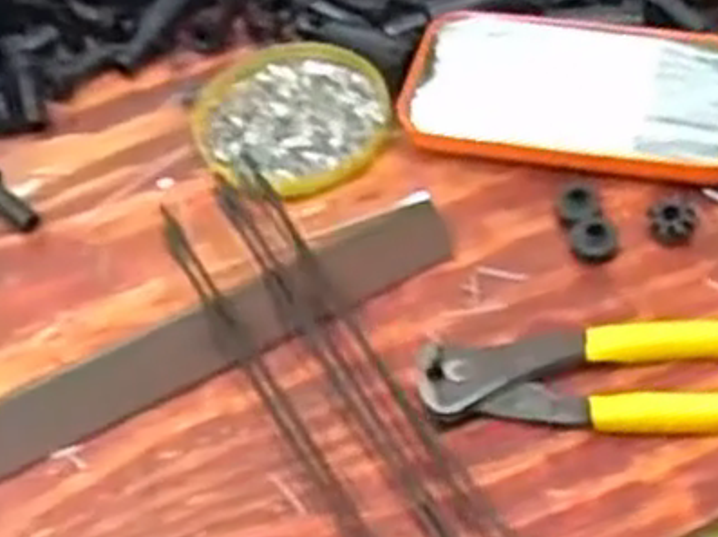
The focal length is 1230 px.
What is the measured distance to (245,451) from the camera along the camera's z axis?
17.64 inches

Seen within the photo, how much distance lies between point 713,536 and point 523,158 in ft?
0.58

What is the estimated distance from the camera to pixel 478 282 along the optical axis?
482 mm

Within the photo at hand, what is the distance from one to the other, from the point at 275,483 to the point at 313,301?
74 millimetres

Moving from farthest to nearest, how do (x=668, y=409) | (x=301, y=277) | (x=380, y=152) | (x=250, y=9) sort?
(x=250, y=9), (x=380, y=152), (x=301, y=277), (x=668, y=409)

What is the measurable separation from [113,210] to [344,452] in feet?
0.53

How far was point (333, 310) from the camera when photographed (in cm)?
47.5

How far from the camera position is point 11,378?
0.49 m

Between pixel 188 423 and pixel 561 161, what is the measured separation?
185mm

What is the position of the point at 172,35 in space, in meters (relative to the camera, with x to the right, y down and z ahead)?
(-0.090, -0.113, 0.599)

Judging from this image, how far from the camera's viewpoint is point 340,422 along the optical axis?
0.45 metres

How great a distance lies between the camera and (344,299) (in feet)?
1.56

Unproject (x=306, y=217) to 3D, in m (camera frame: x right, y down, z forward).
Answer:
(-0.022, -0.021, 0.519)

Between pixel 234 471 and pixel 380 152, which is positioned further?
pixel 380 152

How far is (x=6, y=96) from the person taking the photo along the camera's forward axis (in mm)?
570

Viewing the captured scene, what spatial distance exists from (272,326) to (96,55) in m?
0.20

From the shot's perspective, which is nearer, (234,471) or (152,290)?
(234,471)

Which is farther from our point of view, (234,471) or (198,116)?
(198,116)

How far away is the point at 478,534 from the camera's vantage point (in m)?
0.41

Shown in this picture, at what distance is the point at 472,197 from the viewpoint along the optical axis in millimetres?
509

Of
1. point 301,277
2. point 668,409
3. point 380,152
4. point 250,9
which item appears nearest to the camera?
point 668,409

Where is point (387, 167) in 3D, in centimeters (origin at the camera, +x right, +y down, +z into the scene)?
(1.2, -4.3, 52.6)

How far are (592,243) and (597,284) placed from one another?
0.054 feet
